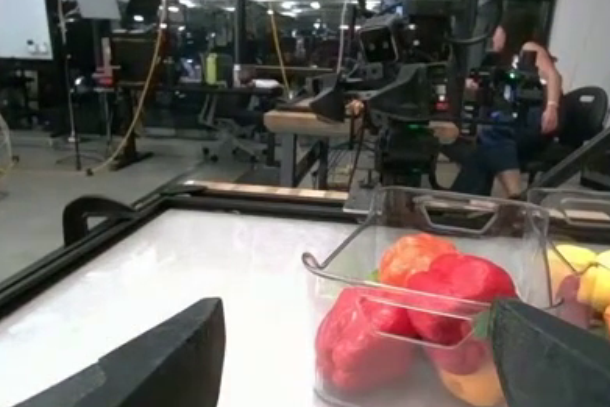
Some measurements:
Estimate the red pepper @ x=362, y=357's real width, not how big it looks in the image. 6.6 cm.
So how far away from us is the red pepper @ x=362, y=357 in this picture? 33.6 cm.
